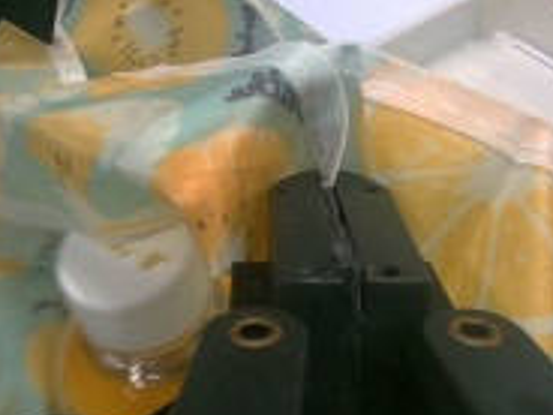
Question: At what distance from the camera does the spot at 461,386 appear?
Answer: 6.4 centimeters or so.

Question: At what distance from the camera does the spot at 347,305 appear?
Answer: 8.2 centimeters or so.

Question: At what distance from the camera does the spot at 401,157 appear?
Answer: 14.8 centimeters or so.

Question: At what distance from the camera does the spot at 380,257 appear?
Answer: 8.6 centimeters or so.

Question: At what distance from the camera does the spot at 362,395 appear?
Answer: 8.2 centimeters or so.

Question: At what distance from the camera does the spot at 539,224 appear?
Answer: 13.8 centimeters or so.

